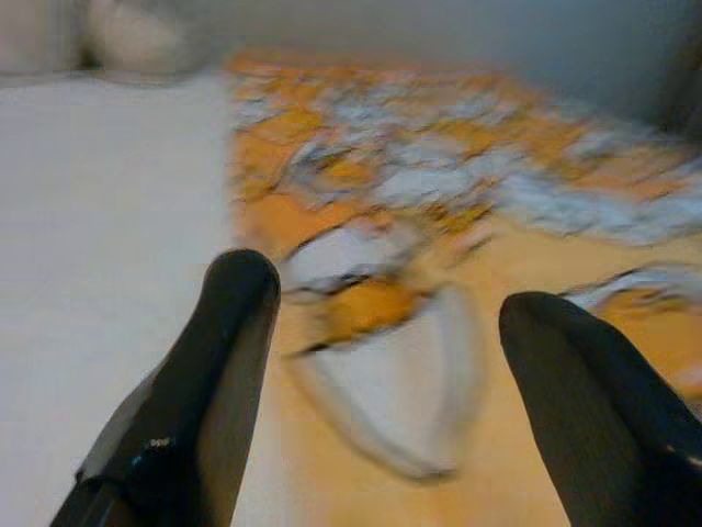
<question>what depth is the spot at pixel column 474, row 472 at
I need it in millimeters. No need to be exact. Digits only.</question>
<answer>210</answer>
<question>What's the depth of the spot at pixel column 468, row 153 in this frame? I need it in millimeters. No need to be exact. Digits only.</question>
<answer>668</answer>
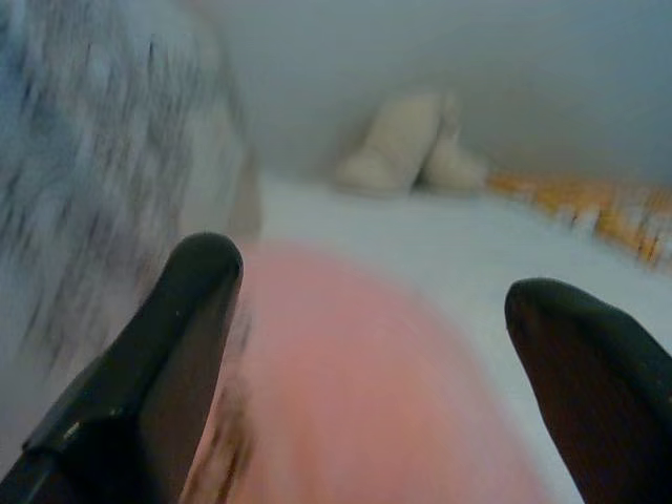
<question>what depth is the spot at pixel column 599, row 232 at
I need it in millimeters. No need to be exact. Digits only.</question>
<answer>1002</answer>
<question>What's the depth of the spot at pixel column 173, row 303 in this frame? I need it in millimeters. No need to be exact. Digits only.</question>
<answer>72</answer>
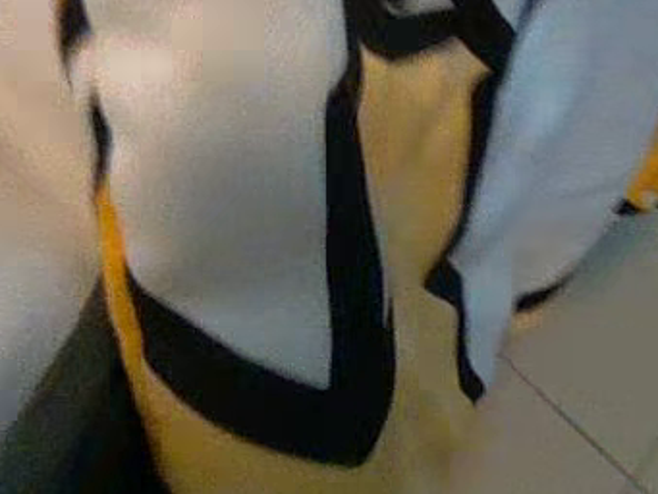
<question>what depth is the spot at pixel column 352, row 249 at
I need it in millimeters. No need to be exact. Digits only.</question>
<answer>66</answer>
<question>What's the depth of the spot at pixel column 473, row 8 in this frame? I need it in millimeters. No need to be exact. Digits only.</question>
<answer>98</answer>
